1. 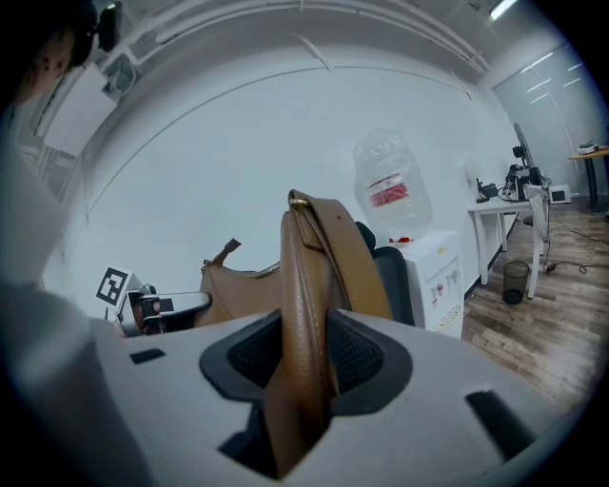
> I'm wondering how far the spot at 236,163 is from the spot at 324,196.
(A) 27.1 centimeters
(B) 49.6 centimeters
(B) 49.6 centimeters
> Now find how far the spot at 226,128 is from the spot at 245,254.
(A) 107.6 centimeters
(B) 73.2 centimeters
(B) 73.2 centimeters
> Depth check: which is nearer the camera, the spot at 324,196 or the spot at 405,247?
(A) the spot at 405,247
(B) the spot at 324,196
(A) the spot at 405,247
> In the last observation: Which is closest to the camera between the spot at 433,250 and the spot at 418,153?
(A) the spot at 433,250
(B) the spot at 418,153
(A) the spot at 433,250
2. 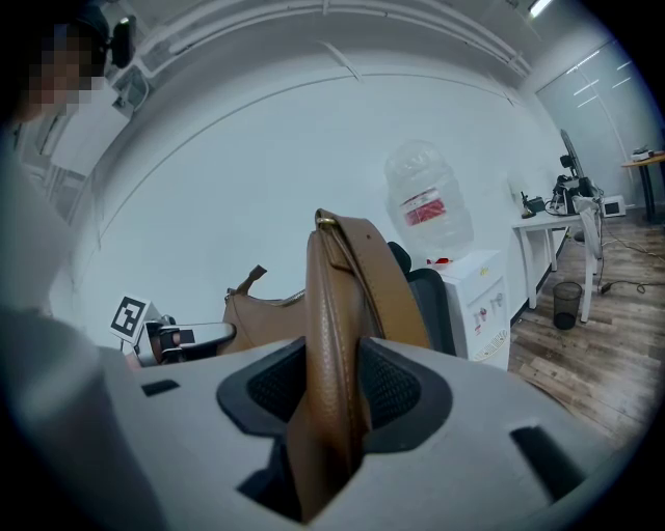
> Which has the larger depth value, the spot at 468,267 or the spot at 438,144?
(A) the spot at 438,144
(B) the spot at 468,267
(A) the spot at 438,144
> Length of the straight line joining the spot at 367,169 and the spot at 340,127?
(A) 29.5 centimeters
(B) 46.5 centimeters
(A) 29.5 centimeters
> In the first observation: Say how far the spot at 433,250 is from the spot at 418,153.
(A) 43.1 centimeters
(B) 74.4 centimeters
(B) 74.4 centimeters
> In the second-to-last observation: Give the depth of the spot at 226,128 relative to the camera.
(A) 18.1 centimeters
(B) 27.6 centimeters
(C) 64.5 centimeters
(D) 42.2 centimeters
(C) 64.5 centimeters
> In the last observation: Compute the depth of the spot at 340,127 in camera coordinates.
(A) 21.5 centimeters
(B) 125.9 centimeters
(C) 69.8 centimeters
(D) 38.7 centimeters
(C) 69.8 centimeters
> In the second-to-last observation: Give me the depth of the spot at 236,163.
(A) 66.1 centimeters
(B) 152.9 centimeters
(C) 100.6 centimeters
(A) 66.1 centimeters
